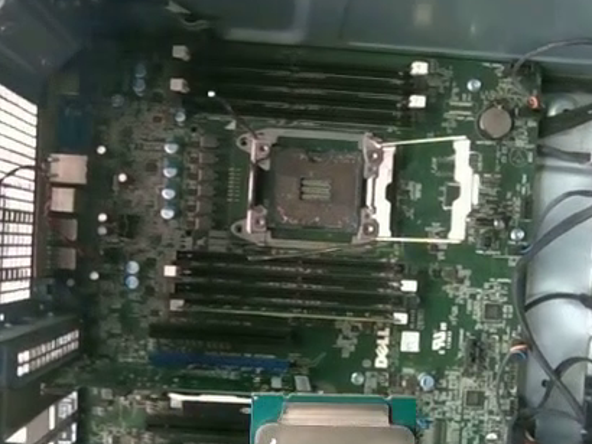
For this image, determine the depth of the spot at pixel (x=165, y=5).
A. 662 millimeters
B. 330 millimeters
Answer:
B
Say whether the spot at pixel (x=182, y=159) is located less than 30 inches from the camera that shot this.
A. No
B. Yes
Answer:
B
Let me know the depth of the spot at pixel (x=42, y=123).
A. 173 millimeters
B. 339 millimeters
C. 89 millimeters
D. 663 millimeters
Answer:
B
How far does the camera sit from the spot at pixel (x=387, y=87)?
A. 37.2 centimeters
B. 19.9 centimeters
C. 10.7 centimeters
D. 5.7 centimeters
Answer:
A
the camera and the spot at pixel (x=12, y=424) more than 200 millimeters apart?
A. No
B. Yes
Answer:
B
